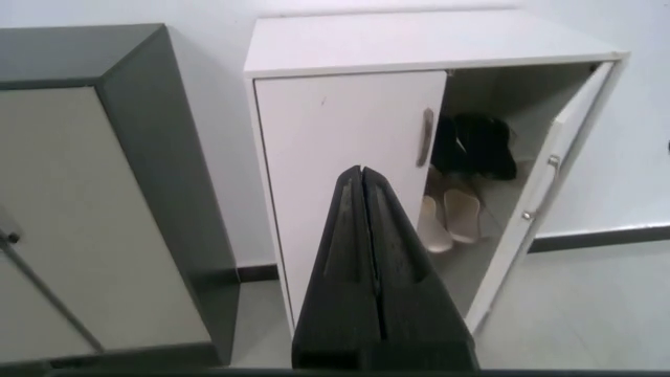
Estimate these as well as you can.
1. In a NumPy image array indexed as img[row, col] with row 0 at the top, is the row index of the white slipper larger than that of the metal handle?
yes
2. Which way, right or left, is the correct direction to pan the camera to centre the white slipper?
right
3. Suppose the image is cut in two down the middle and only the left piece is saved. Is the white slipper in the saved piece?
no
